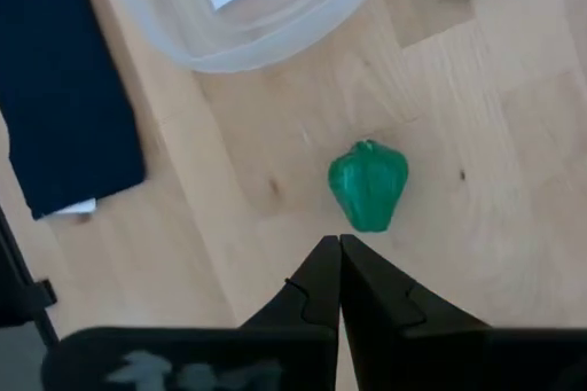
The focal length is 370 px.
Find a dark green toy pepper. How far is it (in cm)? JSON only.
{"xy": [369, 173], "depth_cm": 22.1}
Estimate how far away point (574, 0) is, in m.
0.215
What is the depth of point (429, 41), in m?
0.236
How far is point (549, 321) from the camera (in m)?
0.250
